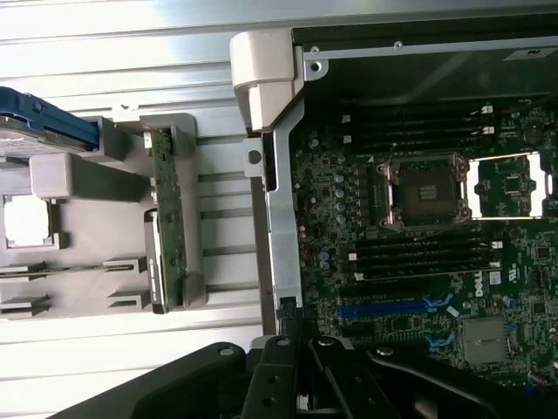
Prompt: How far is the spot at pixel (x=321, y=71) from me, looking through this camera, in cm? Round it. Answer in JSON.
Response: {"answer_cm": 20}

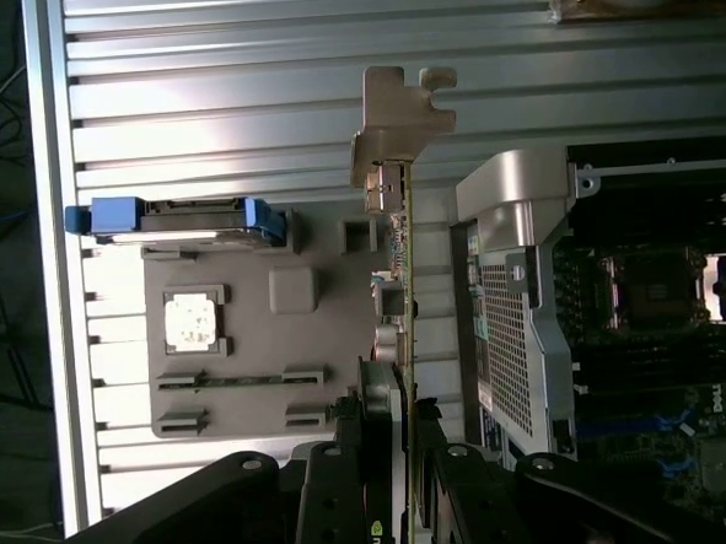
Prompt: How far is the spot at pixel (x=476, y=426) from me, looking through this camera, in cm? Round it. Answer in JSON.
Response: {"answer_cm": 43}

